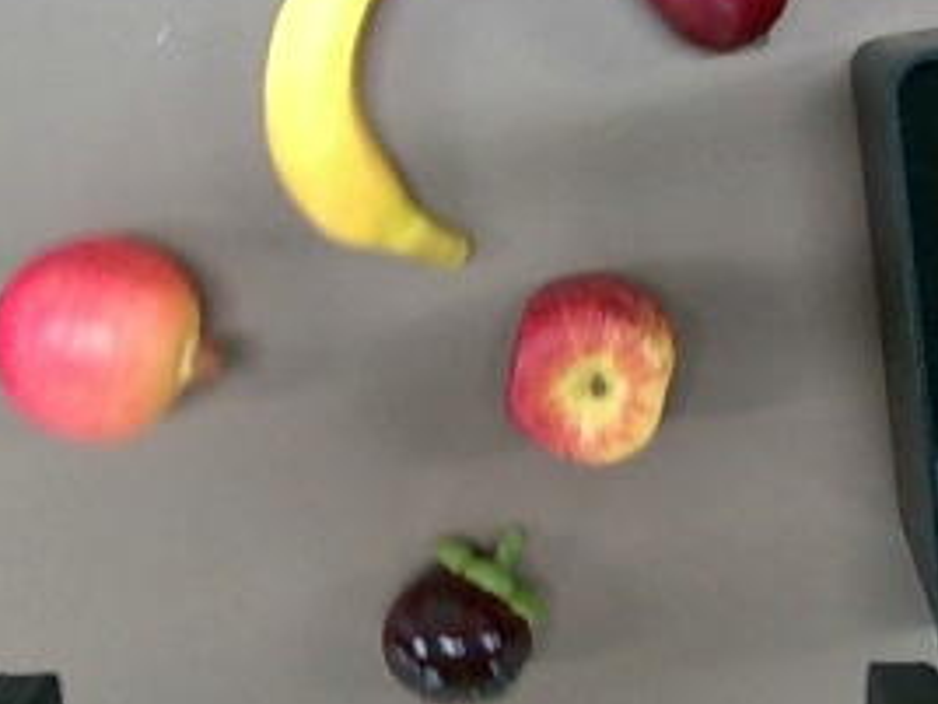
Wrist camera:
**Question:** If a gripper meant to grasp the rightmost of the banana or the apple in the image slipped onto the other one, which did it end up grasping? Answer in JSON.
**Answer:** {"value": "the banana"}

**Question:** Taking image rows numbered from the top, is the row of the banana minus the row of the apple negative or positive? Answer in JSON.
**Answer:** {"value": "negative"}

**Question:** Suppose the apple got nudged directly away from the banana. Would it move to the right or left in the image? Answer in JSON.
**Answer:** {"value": "right"}

